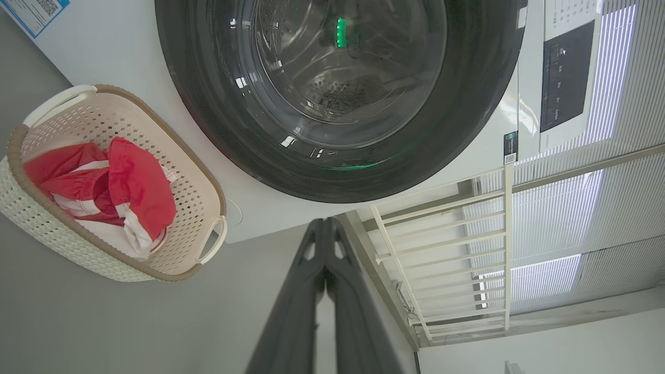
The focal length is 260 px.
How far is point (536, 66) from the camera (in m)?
0.364
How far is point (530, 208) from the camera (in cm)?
161.3
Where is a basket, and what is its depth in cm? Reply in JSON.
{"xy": [91, 113], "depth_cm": 35.9}
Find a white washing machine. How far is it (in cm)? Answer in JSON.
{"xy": [345, 103], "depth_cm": 44.2}
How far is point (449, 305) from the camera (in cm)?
223.1
